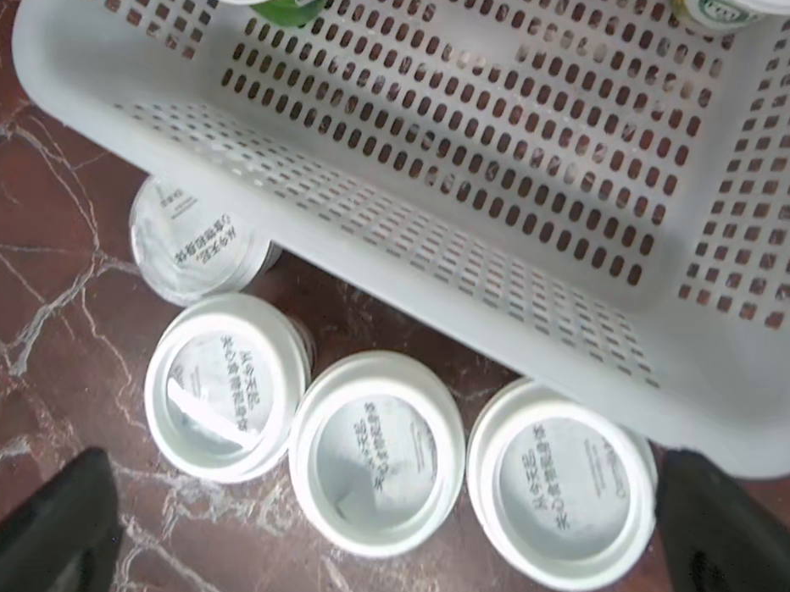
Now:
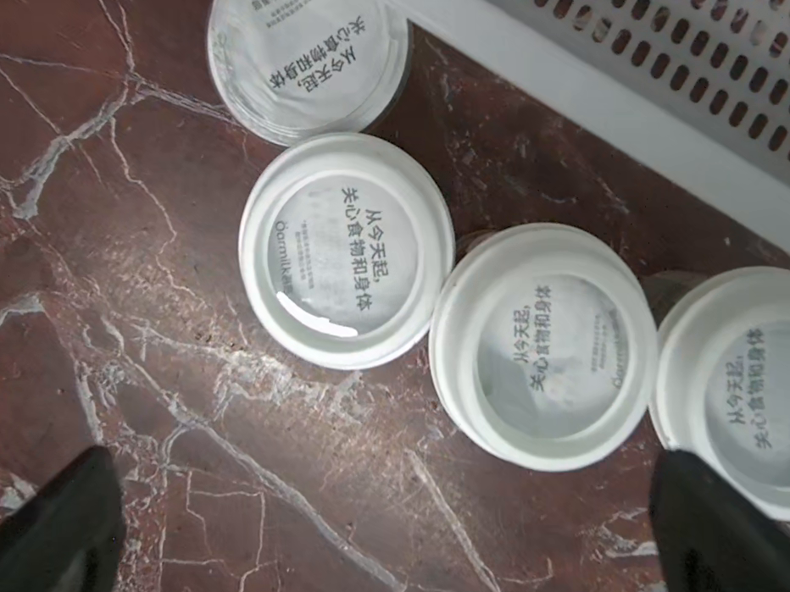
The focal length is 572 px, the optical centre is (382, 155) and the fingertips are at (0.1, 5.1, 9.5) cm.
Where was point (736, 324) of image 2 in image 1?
[511, 424]
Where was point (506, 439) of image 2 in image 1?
[339, 534]
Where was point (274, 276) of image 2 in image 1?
[172, 410]
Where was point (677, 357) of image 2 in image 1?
[478, 454]
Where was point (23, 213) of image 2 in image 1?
[16, 370]
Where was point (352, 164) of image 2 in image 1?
[224, 319]
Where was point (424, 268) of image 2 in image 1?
[280, 395]
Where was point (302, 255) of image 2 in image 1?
[195, 391]
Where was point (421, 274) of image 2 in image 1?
[278, 401]
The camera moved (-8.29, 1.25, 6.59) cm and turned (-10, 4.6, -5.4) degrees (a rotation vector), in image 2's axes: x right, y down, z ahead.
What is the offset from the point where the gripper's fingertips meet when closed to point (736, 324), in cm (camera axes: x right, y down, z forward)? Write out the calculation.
Match in image 1: (511, 424)
Lens distortion: small
With the camera's turn undone = (511, 424) rotated by (10, -4.6, 5.4) degrees = (438, 316)
Disparity in x = 438 - 736 = -298 px
Pixels from centre = 438 - 382 = 56 px
Depth = (focal length * move right - pixels from centre * move ahead) / disparity = (572 * (-8.29) - 56 * 6.59) / (-298) = (-4741.88 - 369.04) / (-298) = -5110.92 / (-298) = 17.2 cm
Right of the camera ≈ 10.7 cm
Down from the camera ≈ 4.7 cm
Offset = (right, down, depth) - fingertips = (10.7, 4.7, 17.2) - (0.1, 5.1, 9.5) = (10.6, -0.4, 7.7) cm
Would the fingertips close on that exact spot? no
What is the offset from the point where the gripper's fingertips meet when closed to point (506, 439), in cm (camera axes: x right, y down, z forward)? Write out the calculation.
Match in image 1: (339, 534)
Lens distortion: small
With the camera's turn undone = (339, 534) rotated by (10, -4.6, 5.4) degrees = (270, 400)
Disparity in x = 270 - 506 = -236 px
Pixels from centre = 270 - 382 = -112 px
Depth = (focal length * move right - pixels from centre * move ahead) / disparity = (572 * (-8.29) - (-112) * 6.59) / (-236) = (-4741.88 - (-738.08)) / (-236) = -4003.8 / (-236) = 17.0 cm
Right of the camera ≈ 3.7 cm
Down from the camera ≈ 7.9 cm
Offset = (right, down, depth) - fingertips = (3.7, 7.9, 17.0) - (0.1, 5.1, 9.5) = (3.6, 2.8, 7.5) cm
Would the fingertips close on that exact spot? no
